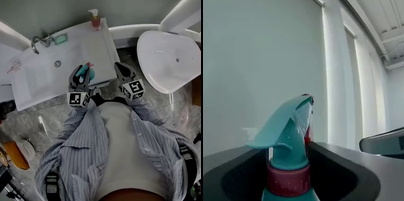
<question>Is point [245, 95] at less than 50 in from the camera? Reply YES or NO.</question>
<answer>YES</answer>
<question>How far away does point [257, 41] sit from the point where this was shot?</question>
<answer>approximately 27.6 in</answer>
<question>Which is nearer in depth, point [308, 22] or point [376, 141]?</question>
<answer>point [376, 141]</answer>
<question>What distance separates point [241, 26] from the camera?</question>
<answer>approximately 24.3 in</answer>
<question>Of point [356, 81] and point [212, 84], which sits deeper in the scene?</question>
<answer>point [356, 81]</answer>
